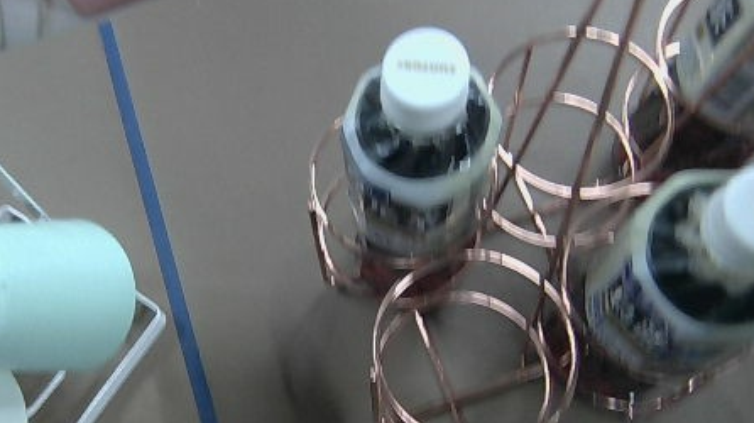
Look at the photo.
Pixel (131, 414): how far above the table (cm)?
0.0 cm
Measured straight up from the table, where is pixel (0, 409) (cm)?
11.2 cm
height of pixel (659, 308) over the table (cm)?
17.1 cm
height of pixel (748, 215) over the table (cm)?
21.5 cm
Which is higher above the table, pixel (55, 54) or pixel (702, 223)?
Pixel (702, 223)
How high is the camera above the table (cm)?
44.7 cm
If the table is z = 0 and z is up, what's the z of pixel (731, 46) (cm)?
15.2 cm
